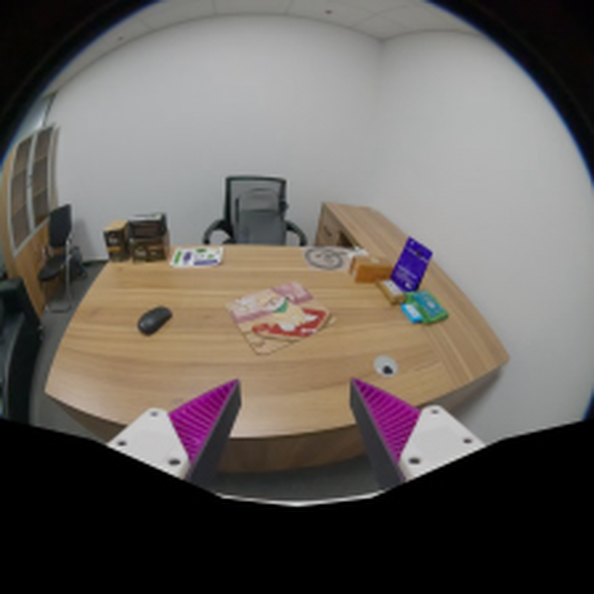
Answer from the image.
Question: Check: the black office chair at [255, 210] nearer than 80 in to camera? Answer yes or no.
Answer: Yes.

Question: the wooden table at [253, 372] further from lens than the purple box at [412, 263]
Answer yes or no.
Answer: No.

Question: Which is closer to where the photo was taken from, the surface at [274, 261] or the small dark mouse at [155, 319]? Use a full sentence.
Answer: The nearer to the camera, of the surface at [274, 261] and the small dark mouse at [155, 319], is the small dark mouse at [155, 319].

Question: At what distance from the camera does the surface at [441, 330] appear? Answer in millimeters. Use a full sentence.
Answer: Seen from the camera, the surface at [441, 330] lies at a depth of 701 mm.

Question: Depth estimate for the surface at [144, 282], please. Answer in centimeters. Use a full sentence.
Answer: In this image, the depth of the surface at [144, 282] is roughly 65.4 cm.

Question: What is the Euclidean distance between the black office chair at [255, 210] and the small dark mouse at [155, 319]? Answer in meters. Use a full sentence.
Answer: A straight line from the black office chair at [255, 210] to the small dark mouse at [155, 319] would be 1.068 m long.

